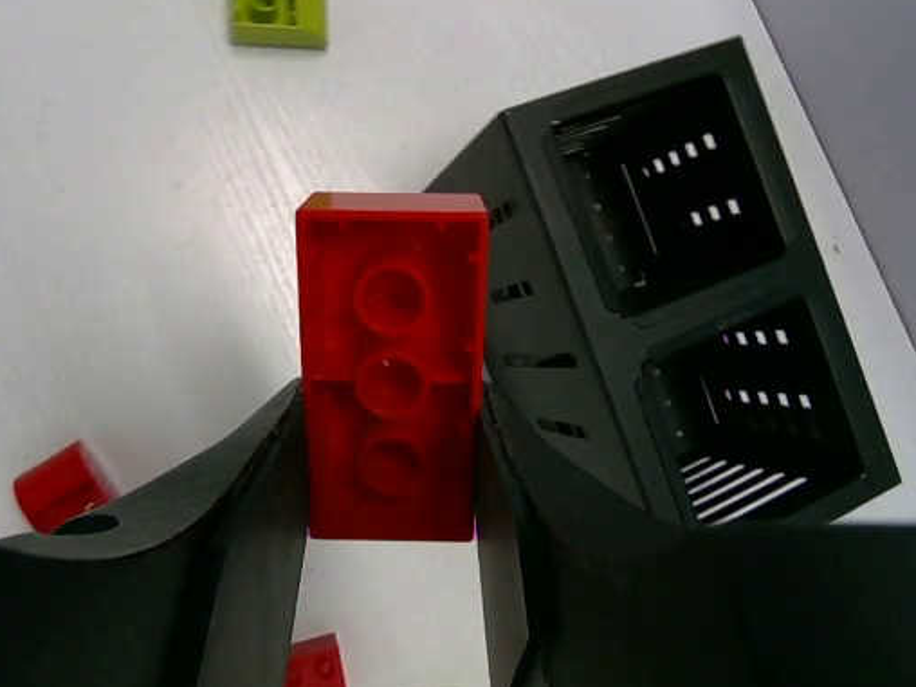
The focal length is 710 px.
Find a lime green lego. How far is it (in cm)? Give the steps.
Pixel: (274, 0)
Edges: (232, 3), (326, 8)
Span in the image = √((326 - 232)² + (8 - 3)²) = 94 px
True span ≈ 4.5 cm
Distance = focal length · true span / span in the image = 710 · 4.5 / 94 = 34.0 cm
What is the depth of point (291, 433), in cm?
11.7
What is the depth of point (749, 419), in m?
0.332
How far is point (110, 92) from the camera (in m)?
0.340
